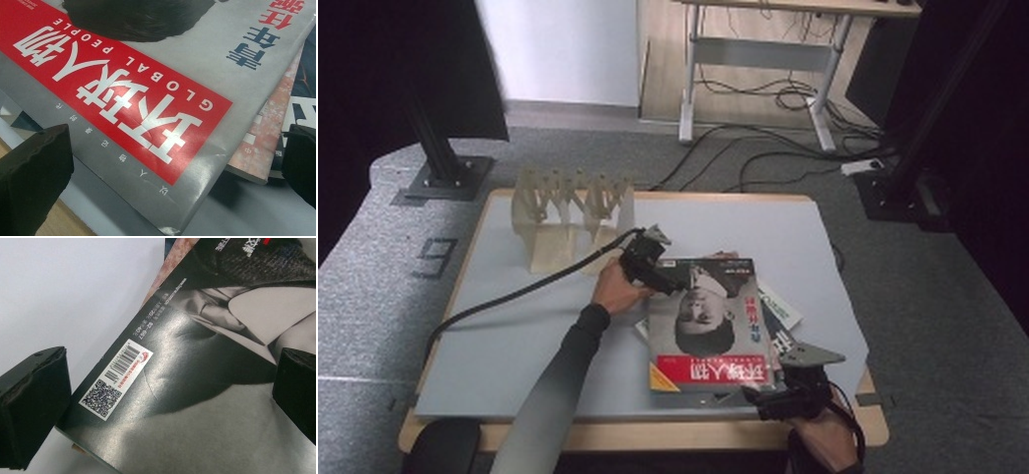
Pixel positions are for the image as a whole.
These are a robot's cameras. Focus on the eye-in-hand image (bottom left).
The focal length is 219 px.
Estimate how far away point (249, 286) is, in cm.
13.5
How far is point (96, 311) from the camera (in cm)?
15.7
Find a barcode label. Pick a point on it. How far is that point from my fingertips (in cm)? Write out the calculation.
Where the fingertips would meet: pixel (176, 362), depth ≈ 11.2 cm
Barcode label: pixel (118, 375), depth ≈ 10.4 cm
Forward = object depth - fingertip depth = 10.4 - 11.2 = -0.8 cm
Right of the fingertips ≈ -2.9 cm
Down from the fingertips ≈ 0.6 cm
Distance = sqrt(forward^2 + right^2 + down^2) = sqrt((-0.8)^2 + (-2.9)^2 + 0.6^2) = 3.1 cm
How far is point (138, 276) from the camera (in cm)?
17.7
